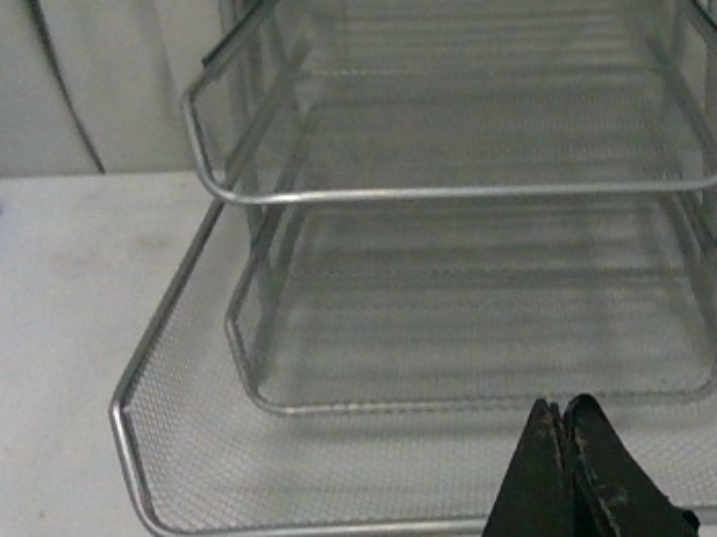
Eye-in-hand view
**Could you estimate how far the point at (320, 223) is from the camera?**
618 mm

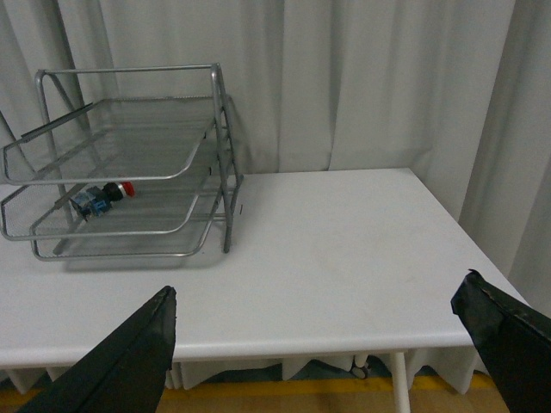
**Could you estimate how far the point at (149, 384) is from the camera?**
82 mm

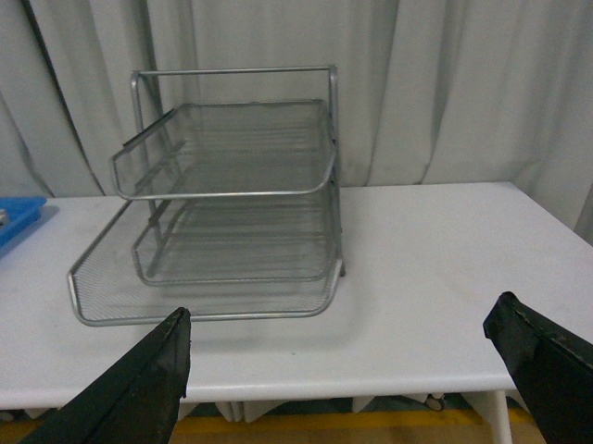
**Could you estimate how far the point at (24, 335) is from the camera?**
432 mm

